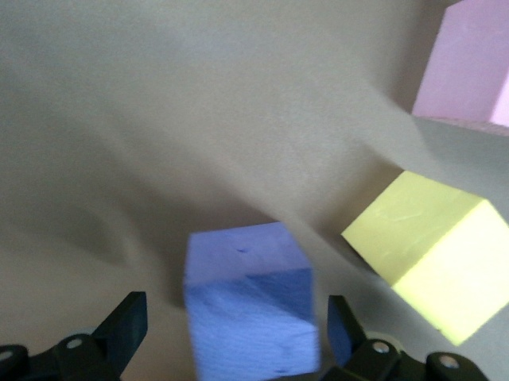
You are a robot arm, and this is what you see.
Lining up the fingers on the mauve-pink block at (464, 91) means moving them 0.113 m right and 0.114 m up.
The gripper-frame move from the fingertips to the purple block at (248, 282) is 0.007 m right, 0.025 m up and 0.026 m back.
